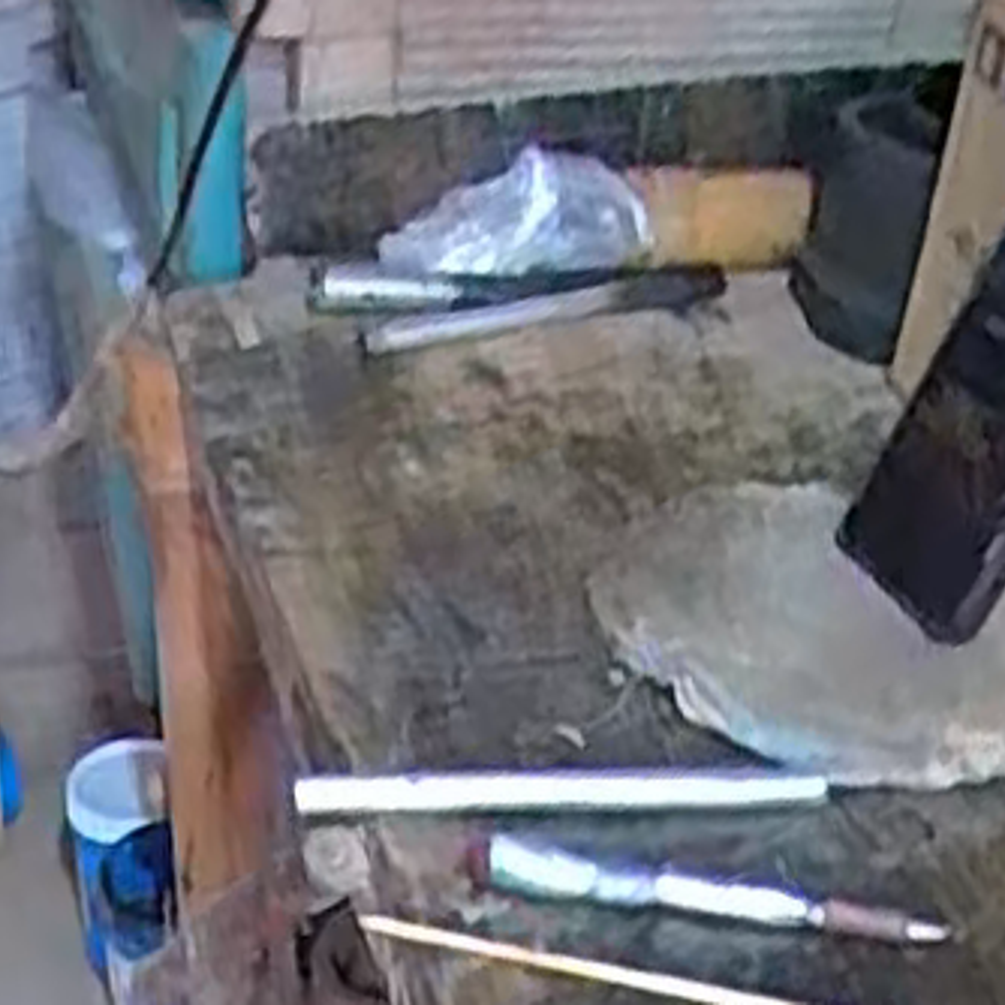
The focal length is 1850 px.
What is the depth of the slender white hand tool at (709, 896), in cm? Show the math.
Edge pixels: (468, 852), (940, 943)
Physical size across the view ≈ 13.5 cm
Size in the image = sqrt((940 - 468)^2 + (943 - 852)^2) = 481 px
Distance from the camera = focal length * physical size / size in the image = 1850 * 13.5 / 481 = 51.9 cm
